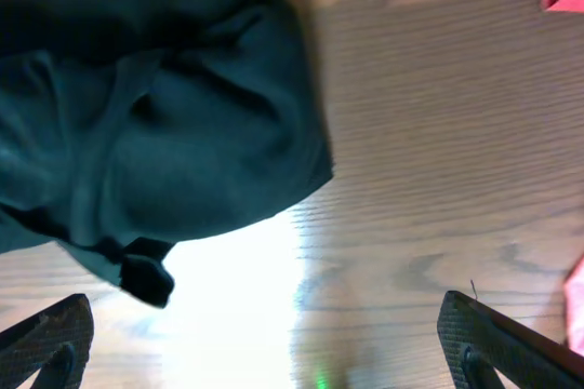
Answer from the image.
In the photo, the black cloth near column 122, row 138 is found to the left of the gripper.
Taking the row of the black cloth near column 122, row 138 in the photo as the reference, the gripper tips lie below it.
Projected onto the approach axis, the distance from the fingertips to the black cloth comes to 8.8 cm.
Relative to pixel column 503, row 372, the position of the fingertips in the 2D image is higher.
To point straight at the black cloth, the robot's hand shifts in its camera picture up.
